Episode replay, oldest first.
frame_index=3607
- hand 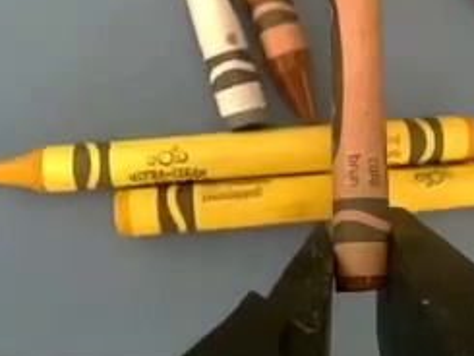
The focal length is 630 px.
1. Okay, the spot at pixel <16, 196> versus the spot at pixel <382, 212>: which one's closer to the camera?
The spot at pixel <382, 212>
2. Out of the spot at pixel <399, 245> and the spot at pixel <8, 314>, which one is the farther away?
The spot at pixel <8, 314>
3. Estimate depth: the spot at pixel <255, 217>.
112 millimeters
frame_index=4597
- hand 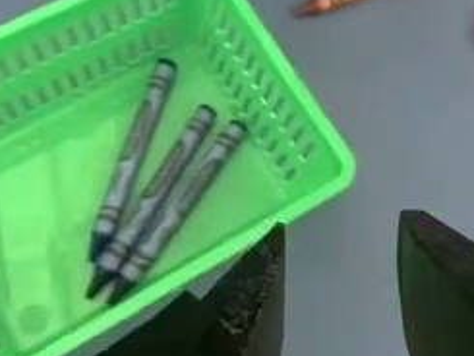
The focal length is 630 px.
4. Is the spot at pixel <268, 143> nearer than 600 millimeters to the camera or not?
Yes
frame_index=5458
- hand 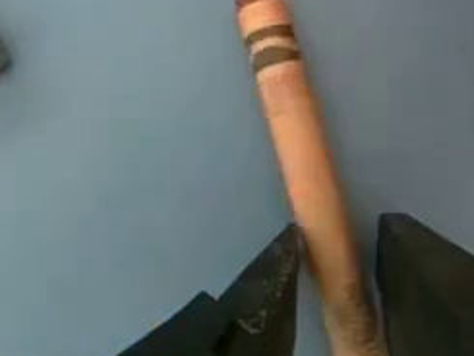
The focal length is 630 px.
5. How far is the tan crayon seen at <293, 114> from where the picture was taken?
98 millimeters
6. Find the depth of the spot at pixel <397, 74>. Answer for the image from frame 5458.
102 millimeters
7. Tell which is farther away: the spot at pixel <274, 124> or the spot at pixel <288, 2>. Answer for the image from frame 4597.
The spot at pixel <288, 2>
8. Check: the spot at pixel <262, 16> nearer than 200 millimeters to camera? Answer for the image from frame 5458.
Yes
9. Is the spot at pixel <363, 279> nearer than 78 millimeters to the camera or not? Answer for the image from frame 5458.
No
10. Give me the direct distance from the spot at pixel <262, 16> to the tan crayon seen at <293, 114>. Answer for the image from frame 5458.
17 millimeters
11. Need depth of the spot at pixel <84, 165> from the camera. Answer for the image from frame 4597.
269 millimeters
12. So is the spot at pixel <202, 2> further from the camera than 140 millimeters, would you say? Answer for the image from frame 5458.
No
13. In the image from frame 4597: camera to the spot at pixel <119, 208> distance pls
257 millimeters
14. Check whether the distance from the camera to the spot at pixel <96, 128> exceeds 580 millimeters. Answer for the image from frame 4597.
No
